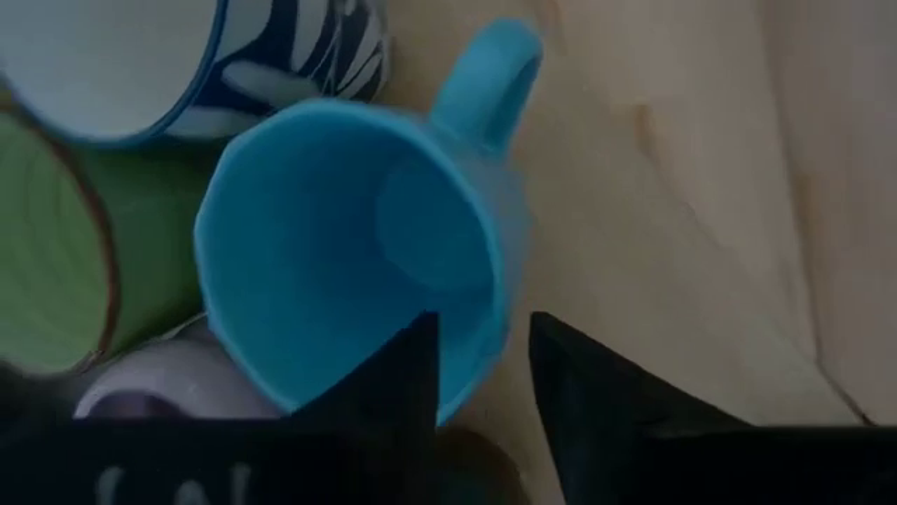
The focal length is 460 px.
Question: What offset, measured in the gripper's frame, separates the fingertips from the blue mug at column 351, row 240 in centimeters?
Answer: 4.8 cm to the left, 0.4 cm up, 6.4 cm forward

